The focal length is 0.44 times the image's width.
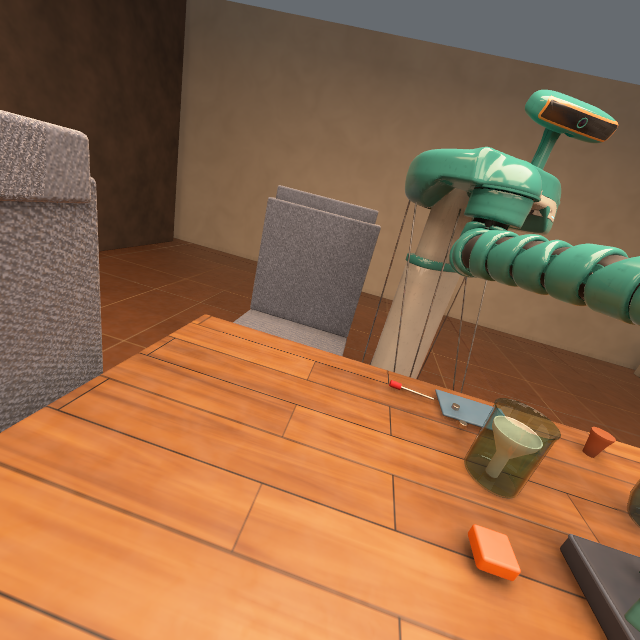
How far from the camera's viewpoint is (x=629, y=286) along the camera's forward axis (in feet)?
1.256

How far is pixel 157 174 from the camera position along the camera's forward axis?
387.7cm

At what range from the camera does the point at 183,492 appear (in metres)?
0.371

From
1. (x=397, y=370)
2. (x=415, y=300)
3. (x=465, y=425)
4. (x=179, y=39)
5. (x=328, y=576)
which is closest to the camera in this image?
(x=328, y=576)

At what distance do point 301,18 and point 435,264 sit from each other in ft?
13.836

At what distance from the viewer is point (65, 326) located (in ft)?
1.656

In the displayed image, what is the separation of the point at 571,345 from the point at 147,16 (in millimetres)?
6427

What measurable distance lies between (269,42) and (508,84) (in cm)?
285.6

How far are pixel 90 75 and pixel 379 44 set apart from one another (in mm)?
3038

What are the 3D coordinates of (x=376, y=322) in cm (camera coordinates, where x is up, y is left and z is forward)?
(-2.8, -64.1, 342.1)

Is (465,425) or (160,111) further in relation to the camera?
(160,111)

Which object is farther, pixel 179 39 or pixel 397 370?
pixel 179 39

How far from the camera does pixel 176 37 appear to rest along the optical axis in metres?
3.545

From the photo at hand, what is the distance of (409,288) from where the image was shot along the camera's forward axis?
1.123m

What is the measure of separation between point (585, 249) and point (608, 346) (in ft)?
16.777

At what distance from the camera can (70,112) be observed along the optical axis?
8.773ft

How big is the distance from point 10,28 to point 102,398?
331.8cm

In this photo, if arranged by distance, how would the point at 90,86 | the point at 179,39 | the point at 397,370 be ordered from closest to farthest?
the point at 397,370, the point at 90,86, the point at 179,39

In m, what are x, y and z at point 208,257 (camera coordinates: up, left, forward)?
(0.876, 1.563, 4.226)

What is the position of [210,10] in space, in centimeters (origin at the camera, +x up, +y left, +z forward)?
(379.1, 134.1, 369.2)

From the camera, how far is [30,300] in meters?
0.438

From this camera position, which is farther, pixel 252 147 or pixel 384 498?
pixel 252 147

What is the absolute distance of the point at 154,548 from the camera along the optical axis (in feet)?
1.020
